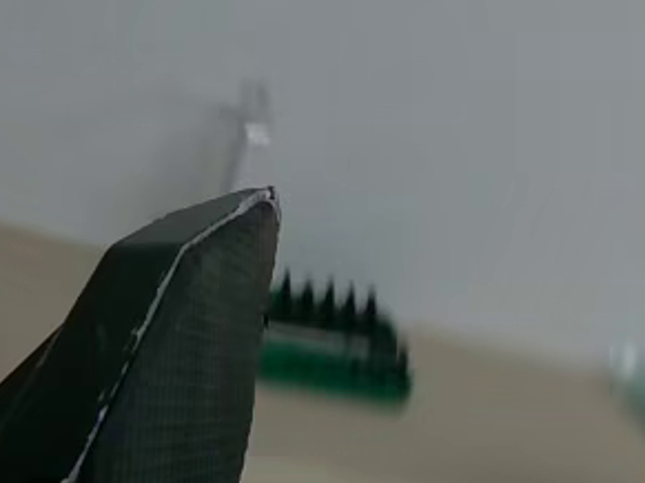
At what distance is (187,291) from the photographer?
77 millimetres

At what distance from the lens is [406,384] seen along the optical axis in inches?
22.50

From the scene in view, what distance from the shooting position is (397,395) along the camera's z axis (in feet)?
1.856

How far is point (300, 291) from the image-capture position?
62.5 cm

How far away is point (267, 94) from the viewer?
599mm
